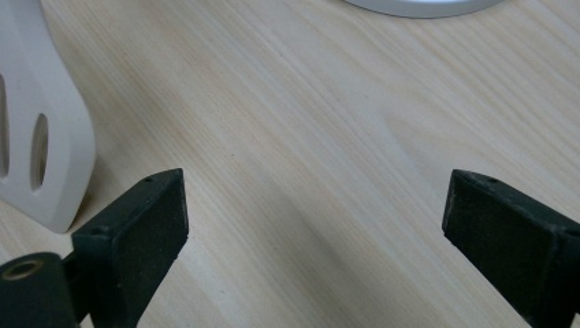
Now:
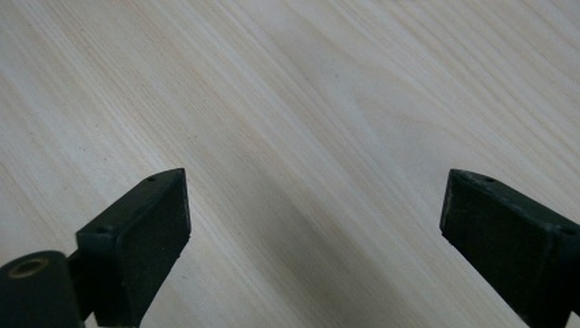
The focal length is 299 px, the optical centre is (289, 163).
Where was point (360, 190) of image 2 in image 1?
[391, 207]
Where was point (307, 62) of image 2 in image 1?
[337, 83]
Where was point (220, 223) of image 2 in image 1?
[257, 239]
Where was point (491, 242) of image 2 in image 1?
on the gripper
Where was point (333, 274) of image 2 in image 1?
[367, 289]
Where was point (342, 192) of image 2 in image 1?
[374, 208]
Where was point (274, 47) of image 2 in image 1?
[306, 69]
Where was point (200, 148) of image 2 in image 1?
[237, 166]
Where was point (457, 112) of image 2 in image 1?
[483, 131]
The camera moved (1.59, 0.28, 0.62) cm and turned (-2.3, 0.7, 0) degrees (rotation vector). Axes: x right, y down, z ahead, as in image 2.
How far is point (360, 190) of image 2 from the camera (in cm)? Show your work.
Match in image 1: (391, 207)
Lens distortion: small
With the camera's turn undone = (391, 207) rotated by (2.3, -0.7, 0) degrees = (386, 195)
Disparity in x = 386 - 360 = 26 px
Pixels from centre = 386 - 289 = 97 px
Depth = (focal length × move right - pixels from centre × move ahead) / disparity = (299 × 1.59 - 97 × 0.62) / 26 = (475.41 - 60.14) / 26 = 415.27 / 26 = 16.0 cm
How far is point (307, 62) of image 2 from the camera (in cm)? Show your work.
Match in image 1: (337, 83)
Lens distortion: small
With the camera's turn undone = (337, 83) rotated by (2.3, -0.7, 0) degrees = (334, 70)
Disparity in x = 334 - 307 = 27 px
Pixels from centre = 334 - 289 = 45 px
Depth = (focal length × move right - pixels from centre × move ahead) / disparity = (299 × 1.59 - 45 × 0.62) / 27 = (475.41 - 27.9) / 27 = 447.51 / 27 = 16.6 cm
